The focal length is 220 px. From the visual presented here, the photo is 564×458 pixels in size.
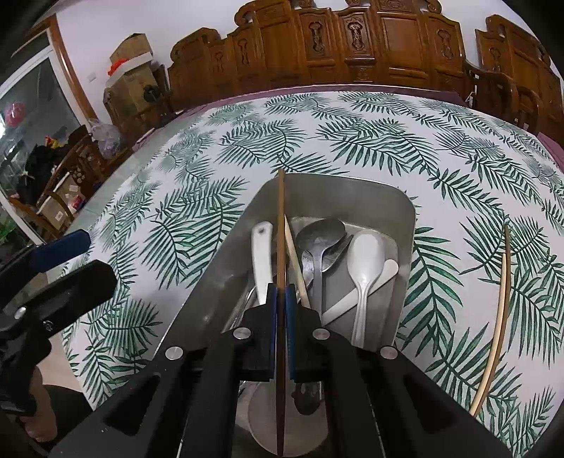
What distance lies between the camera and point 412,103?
361 millimetres

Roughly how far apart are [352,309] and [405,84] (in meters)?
1.176

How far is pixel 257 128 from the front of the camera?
40.9 cm

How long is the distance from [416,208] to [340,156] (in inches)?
5.12

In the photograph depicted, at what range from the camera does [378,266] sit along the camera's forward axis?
14.9cm

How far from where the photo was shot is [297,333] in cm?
8.1

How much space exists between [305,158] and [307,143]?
0.153ft

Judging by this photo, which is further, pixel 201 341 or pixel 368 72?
pixel 368 72

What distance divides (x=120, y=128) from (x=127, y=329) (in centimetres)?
186.2

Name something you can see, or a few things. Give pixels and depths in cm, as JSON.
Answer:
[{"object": "metal spoon", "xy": [323, 234], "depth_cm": 18.1}, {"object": "white spoon", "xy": [365, 257], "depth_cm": 15.6}, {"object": "pale chopstick", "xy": [296, 264], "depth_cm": 16.6}, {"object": "white handle", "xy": [261, 254], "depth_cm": 16.3}, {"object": "leaf-print cloth", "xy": [370, 130], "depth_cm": 30.4}, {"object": "dark chopstick", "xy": [280, 226], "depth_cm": 15.3}]

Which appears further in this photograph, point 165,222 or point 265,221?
point 165,222

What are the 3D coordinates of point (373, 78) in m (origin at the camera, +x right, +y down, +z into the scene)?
(0.478, -0.818, 0.818)

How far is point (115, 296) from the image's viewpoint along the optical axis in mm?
219

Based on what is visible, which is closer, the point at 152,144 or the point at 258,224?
the point at 258,224

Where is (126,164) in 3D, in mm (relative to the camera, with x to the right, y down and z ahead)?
(-555, -263, 603)

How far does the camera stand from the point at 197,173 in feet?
1.140

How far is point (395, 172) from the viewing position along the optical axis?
229mm

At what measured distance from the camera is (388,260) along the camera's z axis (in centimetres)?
15.5
